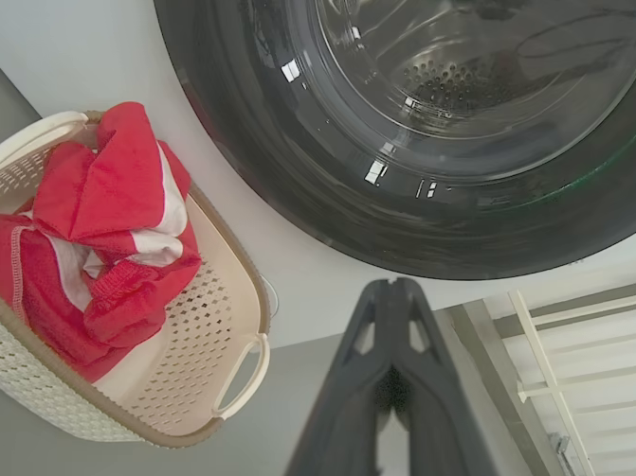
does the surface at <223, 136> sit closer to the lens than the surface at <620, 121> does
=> No
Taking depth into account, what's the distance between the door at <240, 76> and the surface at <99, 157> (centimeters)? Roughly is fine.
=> From the door at <240, 76> to the surface at <99, 157> it is 15 centimetres.
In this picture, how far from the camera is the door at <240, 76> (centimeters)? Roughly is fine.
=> The camera is separated from the door at <240, 76> by 42 centimetres.
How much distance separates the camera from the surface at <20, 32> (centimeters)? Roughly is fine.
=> The surface at <20, 32> lies at roughly 50 centimetres from the camera.
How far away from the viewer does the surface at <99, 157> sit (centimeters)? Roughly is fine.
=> The surface at <99, 157> sits 45 centimetres from the camera.
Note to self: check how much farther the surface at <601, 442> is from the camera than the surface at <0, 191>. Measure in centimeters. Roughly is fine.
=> Measured from the camera, the surface at <601, 442> sits behind the surface at <0, 191> by 152 centimetres.
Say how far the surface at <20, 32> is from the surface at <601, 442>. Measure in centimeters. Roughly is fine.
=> As the crow flies, the surface at <20, 32> to the surface at <601, 442> is 244 centimetres.
